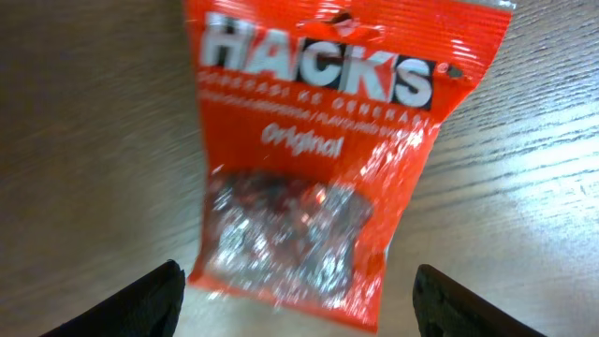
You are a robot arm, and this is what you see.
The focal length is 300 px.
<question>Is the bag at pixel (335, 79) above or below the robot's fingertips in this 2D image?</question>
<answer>above</answer>
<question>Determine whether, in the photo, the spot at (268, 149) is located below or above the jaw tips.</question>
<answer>above</answer>
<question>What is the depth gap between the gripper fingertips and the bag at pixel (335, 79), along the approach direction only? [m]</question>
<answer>0.038 m</answer>
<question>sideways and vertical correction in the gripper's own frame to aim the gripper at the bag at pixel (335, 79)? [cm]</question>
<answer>right: 1.3 cm and up: 5.5 cm</answer>
